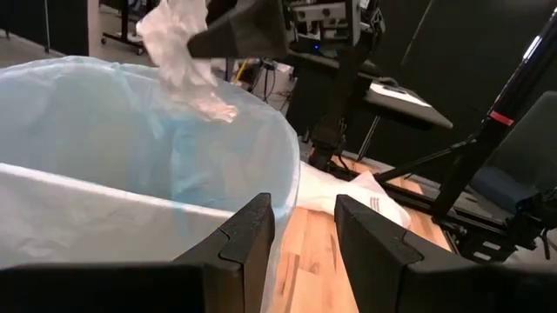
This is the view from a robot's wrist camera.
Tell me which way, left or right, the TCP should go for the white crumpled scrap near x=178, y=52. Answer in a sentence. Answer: To reach the white crumpled scrap near x=178, y=52, the hand has to go left.
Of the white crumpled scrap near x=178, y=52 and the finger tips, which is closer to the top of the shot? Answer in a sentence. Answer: The white crumpled scrap near x=178, y=52 is closer to the top edge than the finger tips.
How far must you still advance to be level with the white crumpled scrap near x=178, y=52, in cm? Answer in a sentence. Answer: The approach-axis offset between the TCP and the white crumpled scrap near x=178, y=52 is 12.3 centimetres.
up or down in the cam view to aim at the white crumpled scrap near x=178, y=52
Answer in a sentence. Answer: For the fingers to point right at the white crumpled scrap near x=178, y=52, the wrist-cam view says move up.
